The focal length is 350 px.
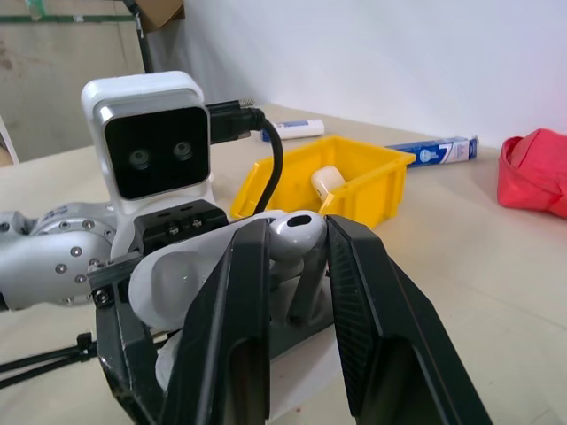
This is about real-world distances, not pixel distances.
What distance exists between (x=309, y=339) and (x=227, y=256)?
0.128ft

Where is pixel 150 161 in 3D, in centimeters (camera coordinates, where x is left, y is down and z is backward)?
(5.4, -2.1, -14.5)

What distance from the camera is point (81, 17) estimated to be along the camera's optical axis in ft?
3.361

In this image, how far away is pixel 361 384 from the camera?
0.207ft

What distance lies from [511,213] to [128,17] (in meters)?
1.234

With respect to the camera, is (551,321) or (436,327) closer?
(436,327)

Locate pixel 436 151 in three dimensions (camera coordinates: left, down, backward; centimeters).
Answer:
(-26.6, -10.2, -58.6)

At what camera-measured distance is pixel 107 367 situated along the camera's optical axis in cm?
10.0

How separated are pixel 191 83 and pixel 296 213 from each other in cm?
8.4

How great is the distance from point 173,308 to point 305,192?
0.395m

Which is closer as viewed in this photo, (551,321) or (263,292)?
(263,292)

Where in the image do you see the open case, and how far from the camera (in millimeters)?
[182, 275], 99 millimeters

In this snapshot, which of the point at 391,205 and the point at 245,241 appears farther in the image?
the point at 391,205

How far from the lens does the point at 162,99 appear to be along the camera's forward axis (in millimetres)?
136

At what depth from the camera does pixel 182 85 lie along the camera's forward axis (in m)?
0.143

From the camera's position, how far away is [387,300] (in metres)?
0.062

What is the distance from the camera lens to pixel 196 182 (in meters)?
0.164

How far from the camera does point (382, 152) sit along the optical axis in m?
0.451
